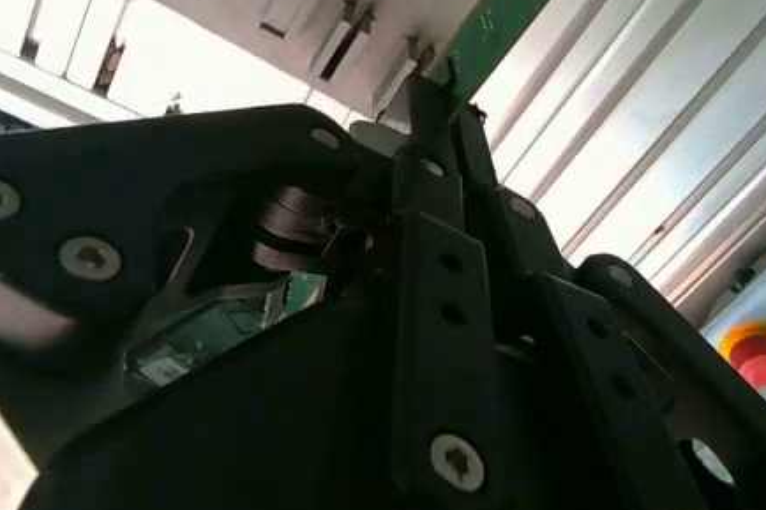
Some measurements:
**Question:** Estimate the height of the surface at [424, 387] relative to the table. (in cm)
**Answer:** 28.5cm.

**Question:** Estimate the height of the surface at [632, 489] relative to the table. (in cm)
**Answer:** 29.1cm.

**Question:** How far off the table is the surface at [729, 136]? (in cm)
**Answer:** 0.0cm.

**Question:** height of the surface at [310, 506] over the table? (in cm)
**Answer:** 29.7cm.

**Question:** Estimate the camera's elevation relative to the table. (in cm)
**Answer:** 33.5cm.

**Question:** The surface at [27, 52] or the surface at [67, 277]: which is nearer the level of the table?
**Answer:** The surface at [27, 52].

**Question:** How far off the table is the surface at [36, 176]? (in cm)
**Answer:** 26.8cm.

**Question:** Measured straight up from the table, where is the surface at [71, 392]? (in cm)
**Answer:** 28.7cm.

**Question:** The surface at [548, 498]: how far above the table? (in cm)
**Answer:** 28.8cm.

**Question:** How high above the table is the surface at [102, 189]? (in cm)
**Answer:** 26.6cm.

